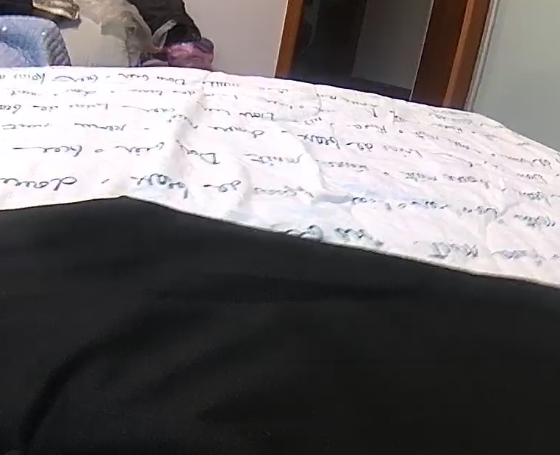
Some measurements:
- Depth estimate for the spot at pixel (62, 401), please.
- approx. 15 cm
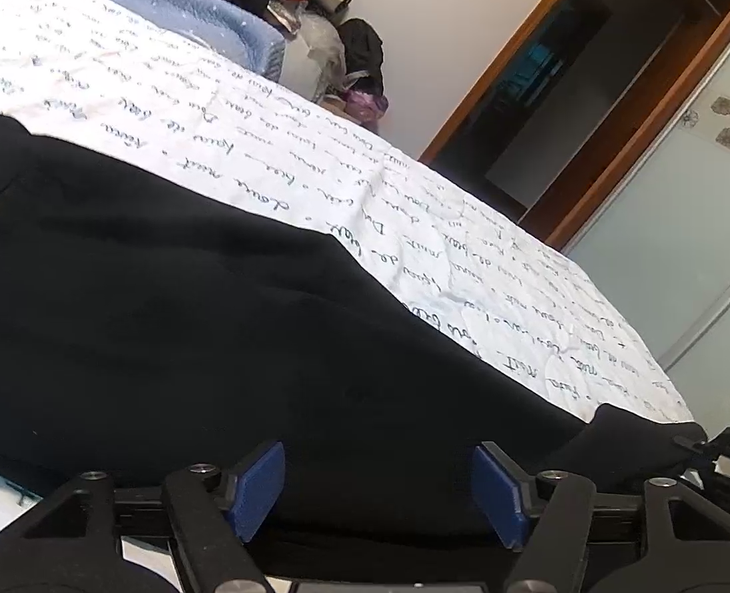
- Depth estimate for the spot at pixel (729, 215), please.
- approx. 102 cm
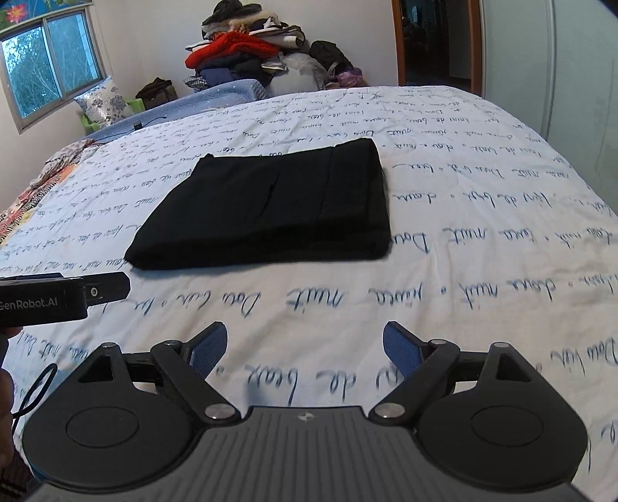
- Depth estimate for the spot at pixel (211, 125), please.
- approx. 68 cm
